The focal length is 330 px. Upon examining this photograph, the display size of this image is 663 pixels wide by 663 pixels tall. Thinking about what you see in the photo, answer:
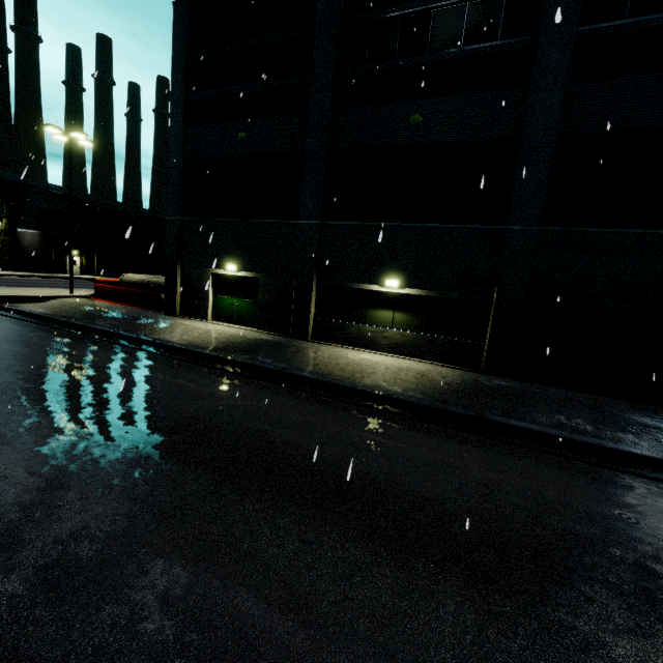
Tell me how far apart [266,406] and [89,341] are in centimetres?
795

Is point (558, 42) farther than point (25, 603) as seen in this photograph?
Yes

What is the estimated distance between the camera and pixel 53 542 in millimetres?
3254

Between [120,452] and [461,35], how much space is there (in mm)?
15689

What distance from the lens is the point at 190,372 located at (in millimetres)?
8977

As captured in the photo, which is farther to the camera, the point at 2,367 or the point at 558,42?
the point at 558,42

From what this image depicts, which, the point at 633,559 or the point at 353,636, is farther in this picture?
the point at 633,559

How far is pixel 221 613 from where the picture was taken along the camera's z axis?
2740 mm

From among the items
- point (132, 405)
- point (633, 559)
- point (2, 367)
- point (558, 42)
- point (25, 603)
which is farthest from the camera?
point (558, 42)

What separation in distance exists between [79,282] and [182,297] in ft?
88.6

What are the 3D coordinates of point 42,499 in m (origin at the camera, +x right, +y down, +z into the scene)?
(-3.31, 1.93, 3.80)

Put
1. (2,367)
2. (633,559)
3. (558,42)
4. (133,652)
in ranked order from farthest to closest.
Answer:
(558,42)
(2,367)
(633,559)
(133,652)

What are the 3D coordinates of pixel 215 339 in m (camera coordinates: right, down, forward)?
(-4.86, 0.33, 13.95)

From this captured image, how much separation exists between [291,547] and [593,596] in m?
3.04

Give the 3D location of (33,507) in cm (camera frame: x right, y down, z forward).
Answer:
(-330, 195, 368)

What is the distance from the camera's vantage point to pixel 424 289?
12648mm

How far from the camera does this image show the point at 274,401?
7.52 m

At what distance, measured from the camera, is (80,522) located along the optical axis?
11.6 feet

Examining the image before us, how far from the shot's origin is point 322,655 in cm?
251

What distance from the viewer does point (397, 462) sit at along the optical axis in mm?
5426

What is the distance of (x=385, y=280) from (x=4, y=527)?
12.0 metres

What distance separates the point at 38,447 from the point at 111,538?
2517mm

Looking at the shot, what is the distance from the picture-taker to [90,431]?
5398 mm
